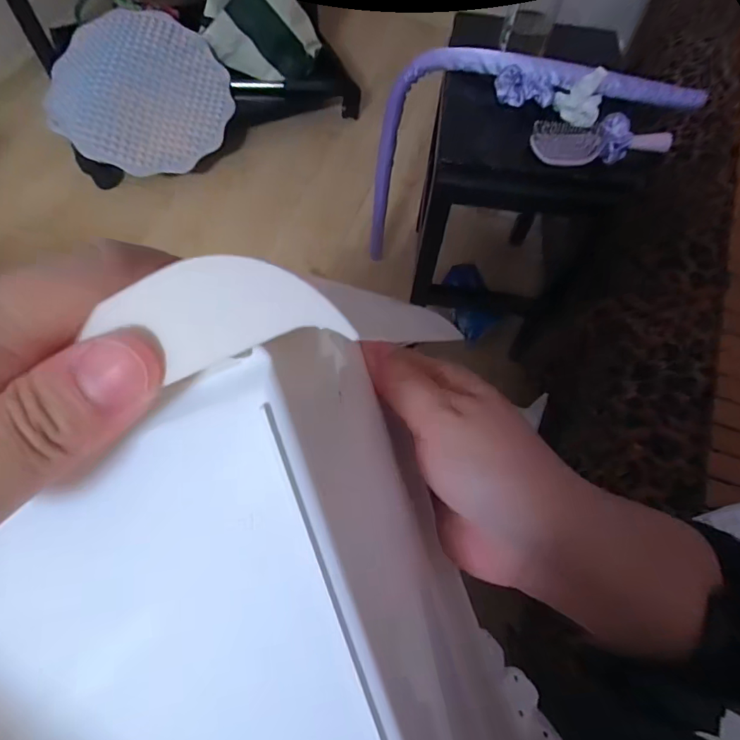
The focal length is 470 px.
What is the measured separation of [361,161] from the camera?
1.309 metres

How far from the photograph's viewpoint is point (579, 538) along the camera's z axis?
0.174 meters

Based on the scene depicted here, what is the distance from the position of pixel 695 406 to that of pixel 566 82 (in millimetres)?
459

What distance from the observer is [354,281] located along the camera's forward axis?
1.064 m

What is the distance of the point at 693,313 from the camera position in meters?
0.574

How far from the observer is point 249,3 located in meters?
1.134

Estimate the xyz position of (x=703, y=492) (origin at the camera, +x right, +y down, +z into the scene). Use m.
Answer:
(0.352, 0.129, 0.494)

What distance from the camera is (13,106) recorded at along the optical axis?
1185mm

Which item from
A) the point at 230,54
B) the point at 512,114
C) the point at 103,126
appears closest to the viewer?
the point at 512,114

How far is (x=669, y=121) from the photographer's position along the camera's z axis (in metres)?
0.776

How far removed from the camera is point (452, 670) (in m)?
0.196

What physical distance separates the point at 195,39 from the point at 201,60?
56 mm

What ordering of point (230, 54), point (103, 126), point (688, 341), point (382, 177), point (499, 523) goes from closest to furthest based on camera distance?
point (499, 523) → point (688, 341) → point (382, 177) → point (103, 126) → point (230, 54)

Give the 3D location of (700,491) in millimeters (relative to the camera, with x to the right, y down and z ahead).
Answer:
(349, 129, 495)

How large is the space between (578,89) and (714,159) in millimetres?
253

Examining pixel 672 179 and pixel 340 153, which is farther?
pixel 340 153

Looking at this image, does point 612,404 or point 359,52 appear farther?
point 359,52

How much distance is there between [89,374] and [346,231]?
111.8 centimetres

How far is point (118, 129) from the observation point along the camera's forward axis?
3.609 feet

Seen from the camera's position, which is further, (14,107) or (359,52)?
(359,52)

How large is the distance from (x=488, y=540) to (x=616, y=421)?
460 millimetres

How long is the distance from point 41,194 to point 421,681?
1589 mm

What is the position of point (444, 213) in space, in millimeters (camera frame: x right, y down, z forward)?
(110, -232, 692)
